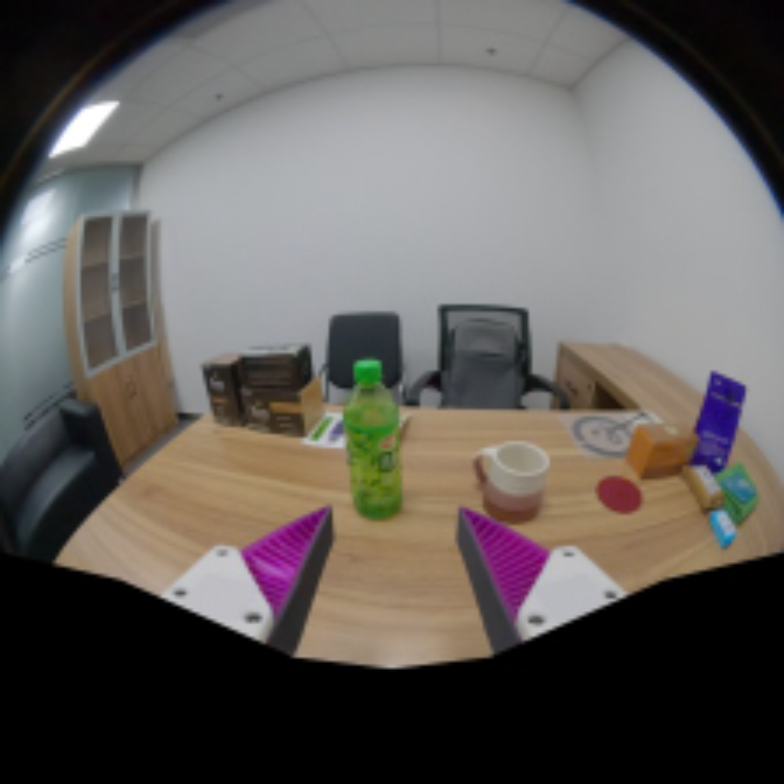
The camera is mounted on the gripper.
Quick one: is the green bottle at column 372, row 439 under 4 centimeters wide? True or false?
False.
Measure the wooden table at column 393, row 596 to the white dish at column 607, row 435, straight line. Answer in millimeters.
578 millimeters
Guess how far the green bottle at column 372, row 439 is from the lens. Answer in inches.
The depth is 15.2 inches.
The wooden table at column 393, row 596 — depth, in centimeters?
About 31.0 centimeters.
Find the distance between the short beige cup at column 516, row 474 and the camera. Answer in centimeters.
37.6 centimeters or so.
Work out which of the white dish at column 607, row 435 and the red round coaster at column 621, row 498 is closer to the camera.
The red round coaster, I think.
